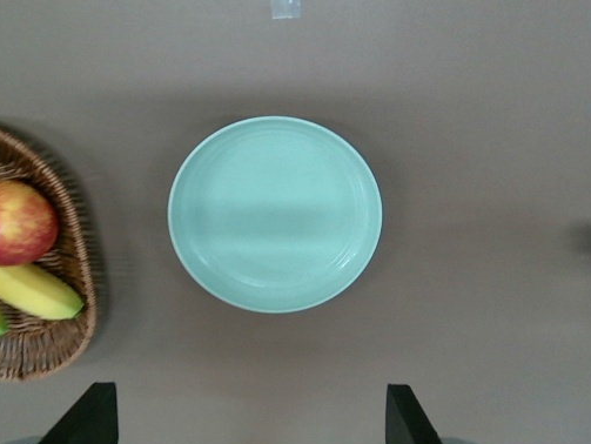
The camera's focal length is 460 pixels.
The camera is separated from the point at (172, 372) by 519 millimeters.
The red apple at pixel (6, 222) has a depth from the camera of 364 millimeters.
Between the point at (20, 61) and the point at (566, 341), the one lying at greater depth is the point at (566, 341).
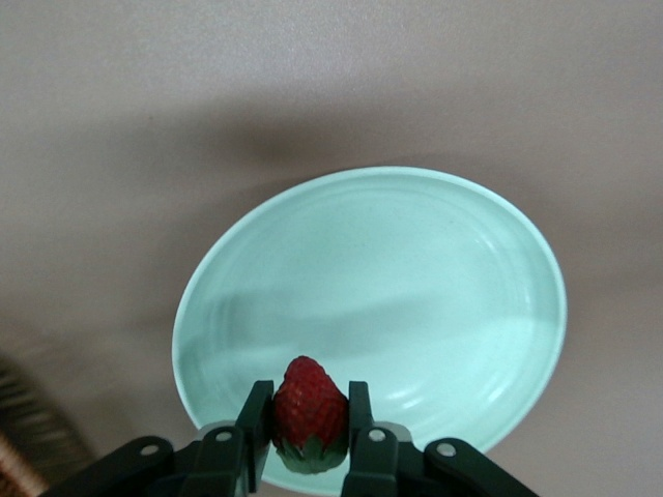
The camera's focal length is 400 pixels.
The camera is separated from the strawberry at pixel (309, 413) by 136 millimeters.
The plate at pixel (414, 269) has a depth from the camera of 207 millimeters.
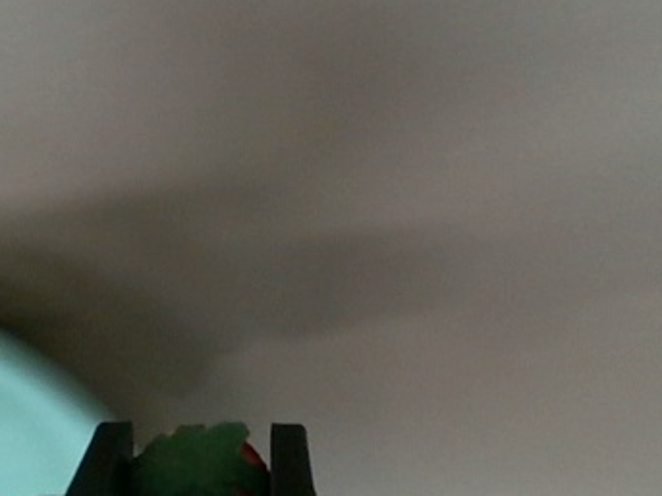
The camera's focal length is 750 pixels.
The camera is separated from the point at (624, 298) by 234 millimeters.
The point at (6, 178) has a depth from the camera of 186 millimeters.
